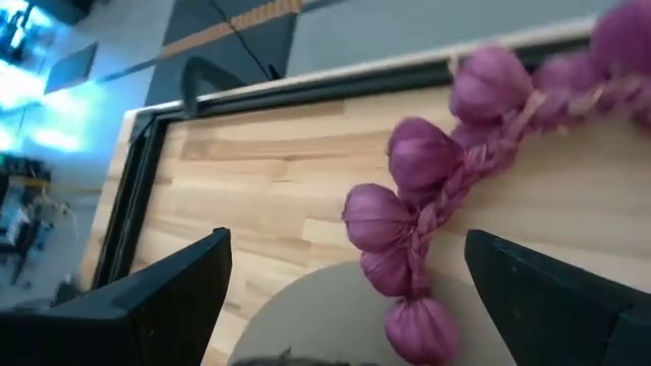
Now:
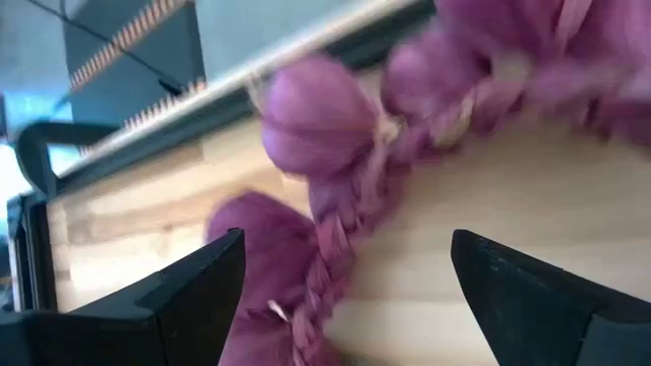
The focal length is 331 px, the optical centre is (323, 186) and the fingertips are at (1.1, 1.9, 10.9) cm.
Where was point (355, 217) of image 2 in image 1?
[497, 149]
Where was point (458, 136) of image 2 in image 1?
[586, 110]
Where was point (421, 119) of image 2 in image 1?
[563, 96]
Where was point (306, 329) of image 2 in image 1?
[430, 219]
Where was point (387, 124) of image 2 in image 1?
[537, 96]
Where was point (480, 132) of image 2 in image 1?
[600, 111]
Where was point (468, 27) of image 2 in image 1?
[606, 52]
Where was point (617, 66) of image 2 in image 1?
out of view
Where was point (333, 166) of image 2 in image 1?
[495, 112]
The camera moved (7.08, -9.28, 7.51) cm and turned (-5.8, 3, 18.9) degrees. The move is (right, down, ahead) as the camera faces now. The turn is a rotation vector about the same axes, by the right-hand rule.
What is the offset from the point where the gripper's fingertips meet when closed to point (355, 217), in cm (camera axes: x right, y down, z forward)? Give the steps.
Same point in image 1: (497, 149)
Lens distortion: small
Without the rotation = (497, 149) rotated by (5.8, -3, -18.9) degrees = (453, 64)
Shift in y = 64 − 217 = -153 px
Pixels from centre = 64 − 186 = -122 px
Depth = (focal length × move down − pixels from centre × move ahead) / shift = (331 × (-9.28) − (-122) × 7.51) / (-153) = (-3071.68 − (-916.22)) / (-153) = -2155.46 / (-153) = 14.1 cm
Right of the camera = (x − centre x) × depth / focal length = (355 − 323) × 14.1 / 331 = 1.4 cm
Down from the camera = (y − centre y) × depth / focal length = (217 − 186) × 14.1 / 331 = 1.3 cm
From the fingertips = (right, down, depth) − fingertips = (1.4, 1.3, 14.1) − (1.1, 1.9, 10.9) = (0.3, -0.6, 3.2) cm
Between the fingers? no
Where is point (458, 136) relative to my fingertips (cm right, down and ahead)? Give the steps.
Same point in image 1: (586, 110)
Lens distortion: small
Without the rotation = (586, 110) rotated by (5.8, -3, -18.9) degrees = (525, -2)
Shift in y = -2 − 136 = -138 px
Pixels from centre = -2 − 186 = -188 px
Depth = (focal length × move down − pixels from centre × move ahead) / shift = (331 × (-9.28) − (-188) × 7.51) / (-138) = (-3071.68 − (-1411.88)) / (-138) = -1659.8 / (-138) = 12.0 cm
Right of the camera = (x − centre x) × depth / focal length = (458 − 323) × 12.0 / 331 = 4.9 cm
Down from the camera = (y − centre y) × depth / focal length = (136 − 186) × 12.0 / 331 = -1.8 cm
From the fingertips = (right, down, depth) − fingertips = (4.9, -1.8, 12.0) − (1.1, 1.9, 10.9) = (3.8, -3.7, 1.1) cm
Between the fingers? no
